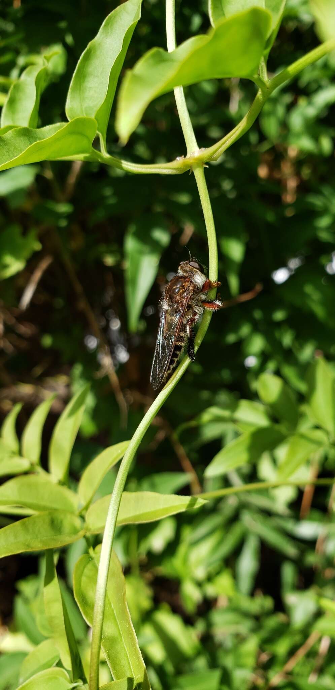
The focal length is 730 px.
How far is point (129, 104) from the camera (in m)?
0.16
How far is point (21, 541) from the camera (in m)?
0.21
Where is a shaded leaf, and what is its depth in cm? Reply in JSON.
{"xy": [193, 64], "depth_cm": 16.2}
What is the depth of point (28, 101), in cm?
23.4
